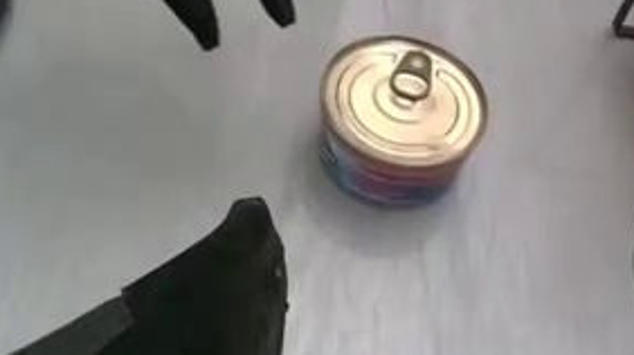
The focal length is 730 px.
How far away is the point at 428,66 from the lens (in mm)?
371

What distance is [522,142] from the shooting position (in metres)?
0.413

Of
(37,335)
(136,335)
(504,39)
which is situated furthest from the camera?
(504,39)

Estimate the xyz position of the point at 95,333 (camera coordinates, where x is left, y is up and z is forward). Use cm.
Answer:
(2.0, -1.4, 7.0)

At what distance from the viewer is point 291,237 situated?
0.364 metres

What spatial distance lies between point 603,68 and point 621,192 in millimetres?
100

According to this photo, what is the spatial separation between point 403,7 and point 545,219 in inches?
6.75

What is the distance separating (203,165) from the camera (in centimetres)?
38.1

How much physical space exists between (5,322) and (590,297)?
0.880 ft

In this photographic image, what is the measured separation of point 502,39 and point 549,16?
0.153 feet

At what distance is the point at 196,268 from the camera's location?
0.277 ft

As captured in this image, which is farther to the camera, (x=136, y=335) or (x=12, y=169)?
(x=12, y=169)

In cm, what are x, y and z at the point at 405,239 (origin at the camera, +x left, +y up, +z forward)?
(-4.6, -3.1, 36.9)

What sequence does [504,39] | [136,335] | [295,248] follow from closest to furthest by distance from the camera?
[136,335] → [295,248] → [504,39]

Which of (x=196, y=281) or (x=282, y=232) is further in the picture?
(x=282, y=232)

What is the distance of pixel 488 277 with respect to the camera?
1.184 feet

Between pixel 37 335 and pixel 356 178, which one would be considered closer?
pixel 37 335

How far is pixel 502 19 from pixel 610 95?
8.8 cm

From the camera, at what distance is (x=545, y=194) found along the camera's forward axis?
394 millimetres

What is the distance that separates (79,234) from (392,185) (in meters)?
0.147

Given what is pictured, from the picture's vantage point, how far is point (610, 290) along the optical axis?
0.363 meters

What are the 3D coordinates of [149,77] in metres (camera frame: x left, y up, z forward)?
(0.090, 0.056, 0.411)

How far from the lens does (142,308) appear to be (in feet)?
0.244
